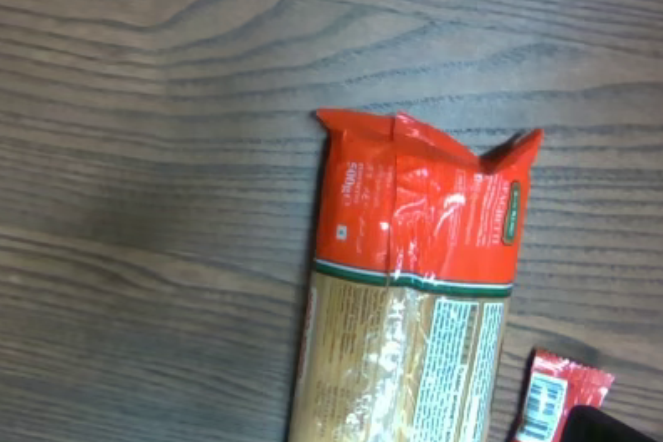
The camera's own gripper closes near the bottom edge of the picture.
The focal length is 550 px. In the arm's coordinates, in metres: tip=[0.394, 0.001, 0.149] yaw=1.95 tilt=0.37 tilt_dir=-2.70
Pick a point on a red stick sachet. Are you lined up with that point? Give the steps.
Red stick sachet: at (570, 385)
Where the gripper would land: (272, 288)
Offset right in the image ≈ 0.135 m
Offset up in the image ≈ -0.041 m
Image right, in the arm's axes = (cos(yaw), sin(yaw)) = (cos(1.95), sin(1.95)) = (-0.370, 0.929)
Image up, in the arm's axes = (-sin(yaw), cos(yaw)) = (-0.929, -0.370)
Move = offset right · image right + offset up · image up = 0.135 · (-0.370, 0.929) + (-0.041) · (-0.929, -0.370) = (-0.012, 0.141) m
Goal = tip + move = (0.394, 0.001) + (-0.012, 0.141) = (0.382, 0.142) m
Length of the move = √((-0.012)² + 0.141²) = 0.142 m
Lined up (within 0.02 m)? 0.142 ≥ 0.02, so no
